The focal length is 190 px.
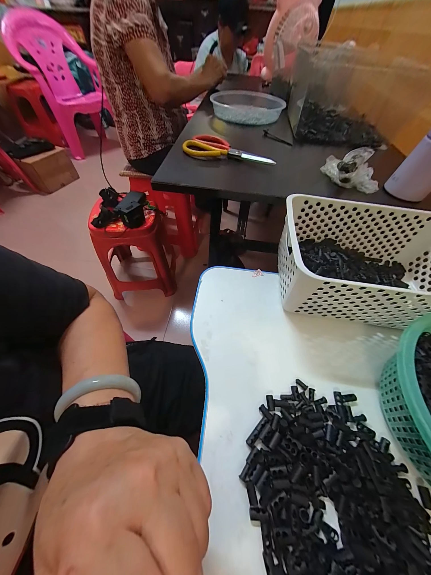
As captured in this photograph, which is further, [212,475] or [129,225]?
[129,225]

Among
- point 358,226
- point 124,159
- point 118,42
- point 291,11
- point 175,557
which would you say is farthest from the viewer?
point 124,159

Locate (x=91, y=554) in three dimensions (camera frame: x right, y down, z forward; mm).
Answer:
(-49, 104, 75)

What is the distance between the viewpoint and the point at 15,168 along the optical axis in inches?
61.38

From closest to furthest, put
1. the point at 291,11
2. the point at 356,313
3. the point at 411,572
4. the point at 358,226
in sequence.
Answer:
the point at 411,572 < the point at 356,313 < the point at 358,226 < the point at 291,11

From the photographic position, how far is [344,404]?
253mm

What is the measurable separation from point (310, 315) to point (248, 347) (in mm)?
123

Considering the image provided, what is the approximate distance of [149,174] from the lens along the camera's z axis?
879 millimetres

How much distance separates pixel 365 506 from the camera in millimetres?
190

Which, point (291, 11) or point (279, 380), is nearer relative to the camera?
point (279, 380)

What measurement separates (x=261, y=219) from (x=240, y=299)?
1256 millimetres

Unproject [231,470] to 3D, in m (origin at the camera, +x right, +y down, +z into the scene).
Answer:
(0.018, 0.203, 0.212)

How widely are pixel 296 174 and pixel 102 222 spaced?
71.5 cm

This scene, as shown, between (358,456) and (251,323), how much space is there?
0.642 feet

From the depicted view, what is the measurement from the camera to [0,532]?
146 millimetres

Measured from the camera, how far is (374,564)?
167mm

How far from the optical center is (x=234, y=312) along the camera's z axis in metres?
0.33

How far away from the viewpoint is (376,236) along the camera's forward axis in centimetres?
39.8

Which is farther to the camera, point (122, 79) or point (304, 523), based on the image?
point (122, 79)

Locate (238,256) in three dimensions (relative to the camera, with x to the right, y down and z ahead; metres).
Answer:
(0.078, -0.106, 0.643)

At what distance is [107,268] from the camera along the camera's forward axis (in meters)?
0.88

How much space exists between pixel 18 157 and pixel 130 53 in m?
1.56
